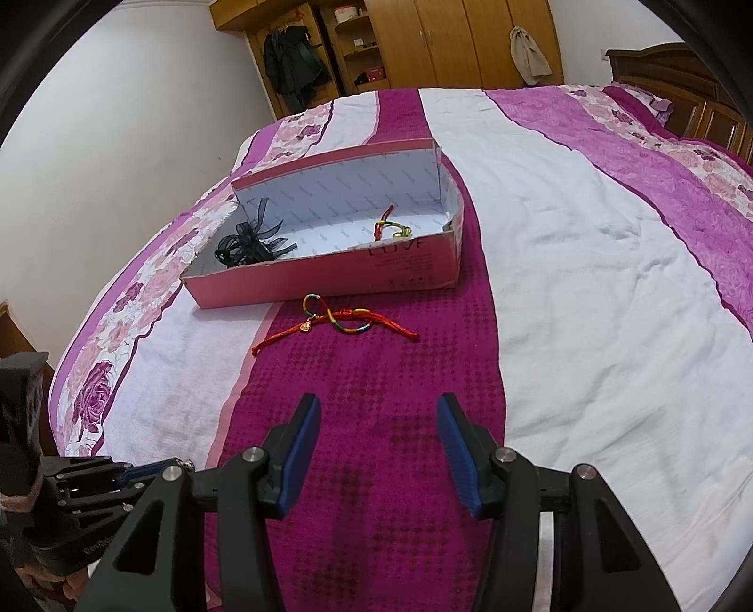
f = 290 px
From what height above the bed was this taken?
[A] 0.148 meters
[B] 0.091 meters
[A] 0.148 meters
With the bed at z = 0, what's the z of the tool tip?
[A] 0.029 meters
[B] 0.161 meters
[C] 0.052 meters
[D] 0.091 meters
[A] 0.029 meters
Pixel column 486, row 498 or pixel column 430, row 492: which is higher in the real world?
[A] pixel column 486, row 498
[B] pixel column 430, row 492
[A] pixel column 486, row 498
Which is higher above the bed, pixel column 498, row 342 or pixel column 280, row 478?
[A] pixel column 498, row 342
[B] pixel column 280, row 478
[B] pixel column 280, row 478
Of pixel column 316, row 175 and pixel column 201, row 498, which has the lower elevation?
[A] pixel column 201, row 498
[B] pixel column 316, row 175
[B] pixel column 316, row 175
